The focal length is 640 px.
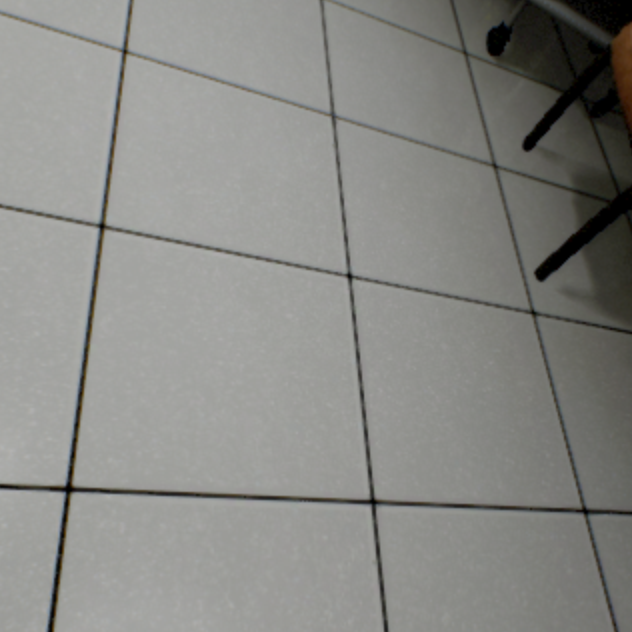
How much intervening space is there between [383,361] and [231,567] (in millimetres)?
518

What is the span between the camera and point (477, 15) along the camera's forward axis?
2284mm

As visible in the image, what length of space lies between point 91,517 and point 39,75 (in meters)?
0.91

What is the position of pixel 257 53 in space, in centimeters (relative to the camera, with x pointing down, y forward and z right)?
(-66, 169, -14)

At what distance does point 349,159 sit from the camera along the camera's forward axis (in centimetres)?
160

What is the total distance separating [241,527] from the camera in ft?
3.33

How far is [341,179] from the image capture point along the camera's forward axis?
1.55 m

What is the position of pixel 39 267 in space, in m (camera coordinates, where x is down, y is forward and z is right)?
(-0.08, 1.14, -0.47)

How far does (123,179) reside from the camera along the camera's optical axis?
51.6 inches

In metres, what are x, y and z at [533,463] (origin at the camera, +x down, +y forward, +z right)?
(0.31, 1.31, 0.46)

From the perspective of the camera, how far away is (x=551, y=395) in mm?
1433

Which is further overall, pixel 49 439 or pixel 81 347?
pixel 81 347

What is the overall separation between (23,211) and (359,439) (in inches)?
28.5

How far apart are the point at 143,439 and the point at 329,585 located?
0.38m

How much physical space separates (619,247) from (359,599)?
1.37m

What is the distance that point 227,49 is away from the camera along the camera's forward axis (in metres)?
1.65

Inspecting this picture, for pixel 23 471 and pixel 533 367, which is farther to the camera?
pixel 533 367

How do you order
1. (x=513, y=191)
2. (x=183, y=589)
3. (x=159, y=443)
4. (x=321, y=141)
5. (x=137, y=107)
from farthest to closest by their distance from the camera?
1. (x=513, y=191)
2. (x=321, y=141)
3. (x=137, y=107)
4. (x=159, y=443)
5. (x=183, y=589)

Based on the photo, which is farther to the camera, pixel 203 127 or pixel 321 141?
pixel 321 141

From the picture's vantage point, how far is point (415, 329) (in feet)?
4.54

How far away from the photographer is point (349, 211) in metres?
1.51

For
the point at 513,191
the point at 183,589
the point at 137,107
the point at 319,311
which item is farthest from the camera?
the point at 513,191

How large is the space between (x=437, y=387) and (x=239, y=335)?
427 mm
